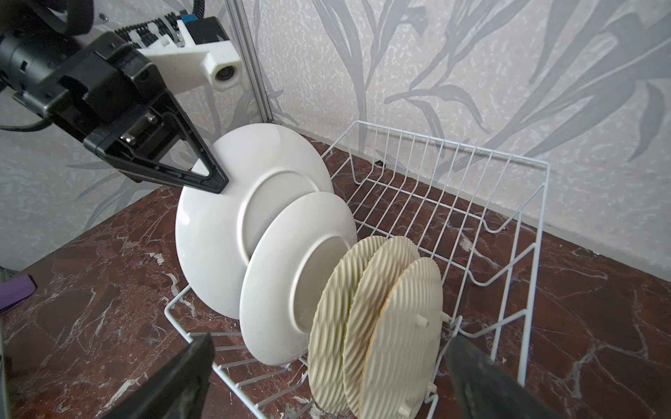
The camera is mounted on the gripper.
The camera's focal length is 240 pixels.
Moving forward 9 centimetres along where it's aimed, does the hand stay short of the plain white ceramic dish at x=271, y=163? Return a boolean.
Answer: true
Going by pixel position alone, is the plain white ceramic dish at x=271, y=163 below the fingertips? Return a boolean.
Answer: False.
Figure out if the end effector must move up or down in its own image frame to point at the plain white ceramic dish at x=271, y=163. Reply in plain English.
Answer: Up, as the camera sees it.
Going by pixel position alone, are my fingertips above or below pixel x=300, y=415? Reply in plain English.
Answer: In the camera image, the fingertips are above pixel x=300, y=415.
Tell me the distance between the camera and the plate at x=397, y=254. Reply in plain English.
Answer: Estimated at 24.8 centimetres.
